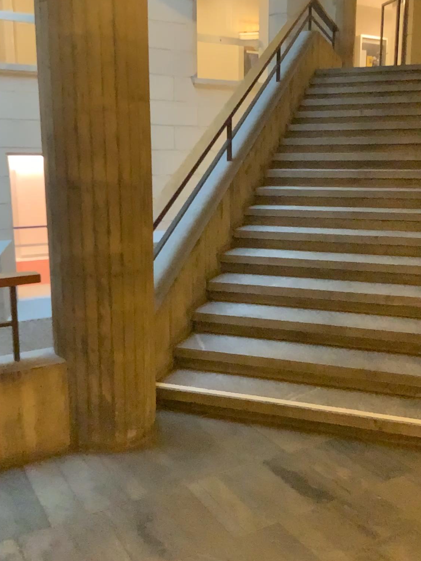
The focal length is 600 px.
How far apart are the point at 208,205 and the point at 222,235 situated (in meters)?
0.28

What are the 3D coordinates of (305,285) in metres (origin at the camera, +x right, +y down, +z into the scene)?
(0.69, 0.04, 4.29)

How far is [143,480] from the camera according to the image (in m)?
2.86

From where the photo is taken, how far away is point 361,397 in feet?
11.3

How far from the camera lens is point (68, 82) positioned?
9.13 feet

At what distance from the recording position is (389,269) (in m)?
4.32

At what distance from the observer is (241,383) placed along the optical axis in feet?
12.1

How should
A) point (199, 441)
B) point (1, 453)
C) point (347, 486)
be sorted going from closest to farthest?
point (347, 486) < point (1, 453) < point (199, 441)

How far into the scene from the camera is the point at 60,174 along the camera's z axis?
114 inches

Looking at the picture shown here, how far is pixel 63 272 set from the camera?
3025mm

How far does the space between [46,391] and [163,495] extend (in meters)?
0.82

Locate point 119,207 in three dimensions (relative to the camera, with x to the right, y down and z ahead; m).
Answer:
(-0.45, -0.36, 2.93)

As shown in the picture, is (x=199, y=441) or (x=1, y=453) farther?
(x=199, y=441)

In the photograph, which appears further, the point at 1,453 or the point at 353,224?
the point at 353,224

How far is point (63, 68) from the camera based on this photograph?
2774 millimetres

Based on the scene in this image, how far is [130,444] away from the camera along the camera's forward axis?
3.16 metres

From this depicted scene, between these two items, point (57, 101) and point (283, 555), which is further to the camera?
point (57, 101)

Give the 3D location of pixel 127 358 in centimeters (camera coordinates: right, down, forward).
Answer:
(-43, 40, 310)

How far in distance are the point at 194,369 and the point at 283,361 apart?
57cm

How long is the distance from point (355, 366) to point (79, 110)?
2.18 meters

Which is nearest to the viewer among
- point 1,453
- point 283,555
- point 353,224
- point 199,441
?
point 283,555

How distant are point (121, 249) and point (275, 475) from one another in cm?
133

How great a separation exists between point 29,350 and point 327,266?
2250 millimetres
